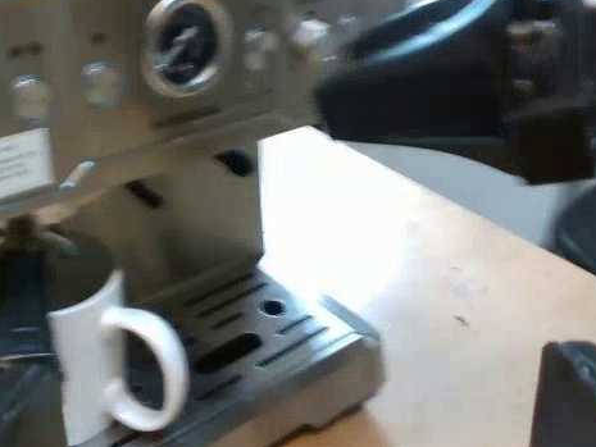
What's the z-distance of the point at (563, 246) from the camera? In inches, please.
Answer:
roughly 45.3 inches
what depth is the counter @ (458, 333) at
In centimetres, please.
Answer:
roughly 63.8 centimetres
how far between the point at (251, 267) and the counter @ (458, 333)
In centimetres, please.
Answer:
roughly 18.3 centimetres
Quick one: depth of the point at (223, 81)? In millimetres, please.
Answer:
roughly 354 millimetres
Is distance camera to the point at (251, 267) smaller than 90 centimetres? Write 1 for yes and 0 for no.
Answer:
1
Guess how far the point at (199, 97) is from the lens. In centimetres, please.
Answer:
roughly 34.8 centimetres
